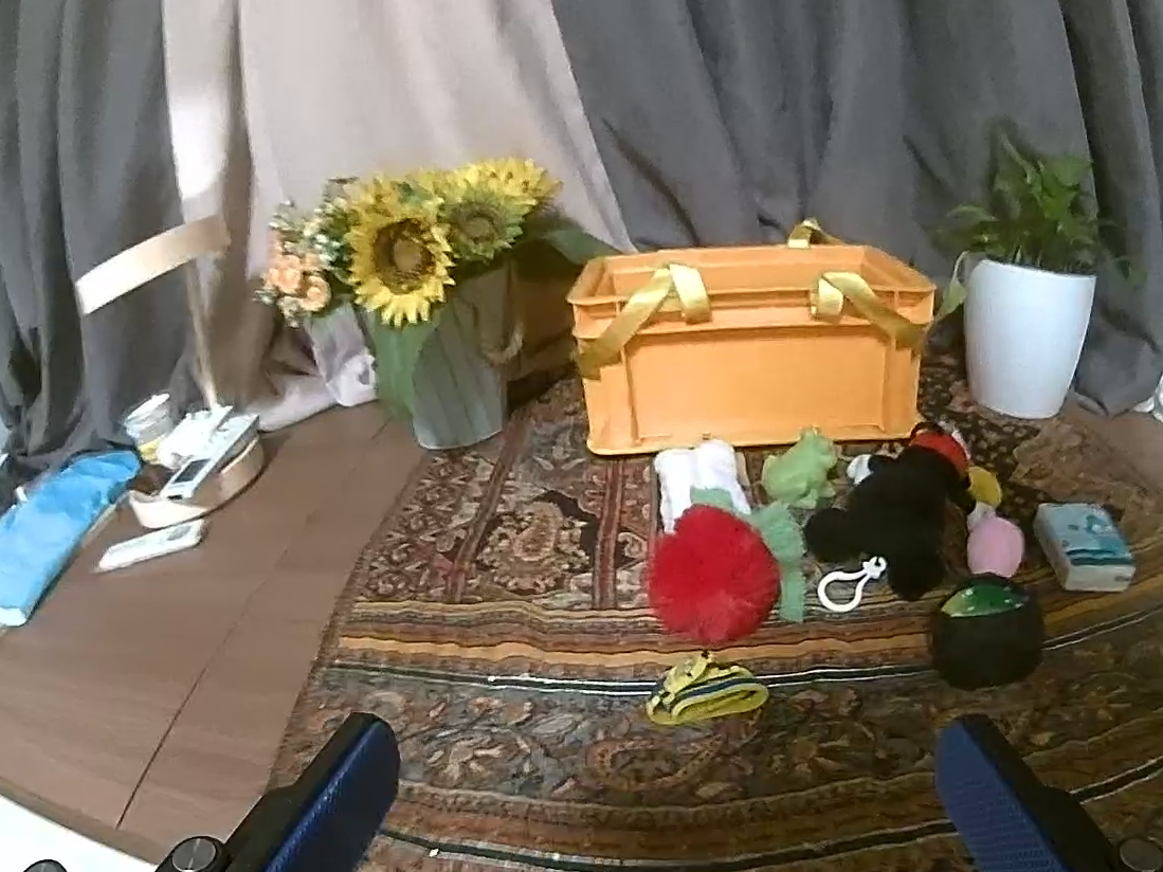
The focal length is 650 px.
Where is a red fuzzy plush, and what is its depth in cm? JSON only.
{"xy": [712, 565], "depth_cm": 33.9}
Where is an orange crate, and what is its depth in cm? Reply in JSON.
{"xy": [782, 341], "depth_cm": 49.2}
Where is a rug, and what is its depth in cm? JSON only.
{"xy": [570, 857], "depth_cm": 25.9}
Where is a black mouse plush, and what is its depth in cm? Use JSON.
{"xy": [888, 518], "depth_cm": 39.1}
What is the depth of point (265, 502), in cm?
56.4
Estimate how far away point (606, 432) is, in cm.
54.0
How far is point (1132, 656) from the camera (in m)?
0.310
